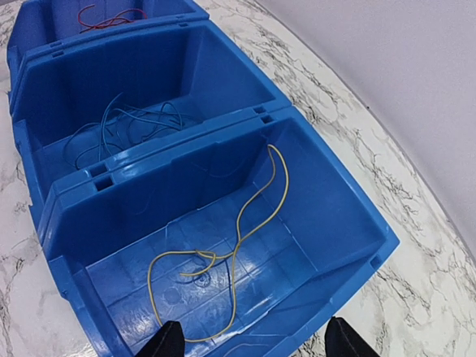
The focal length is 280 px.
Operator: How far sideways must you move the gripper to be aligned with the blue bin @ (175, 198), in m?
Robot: I'd say 0.066 m to the left.
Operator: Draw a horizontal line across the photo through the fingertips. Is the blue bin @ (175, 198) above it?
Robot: Yes.
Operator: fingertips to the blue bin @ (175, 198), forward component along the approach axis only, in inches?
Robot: About 5.7 in along the axis.
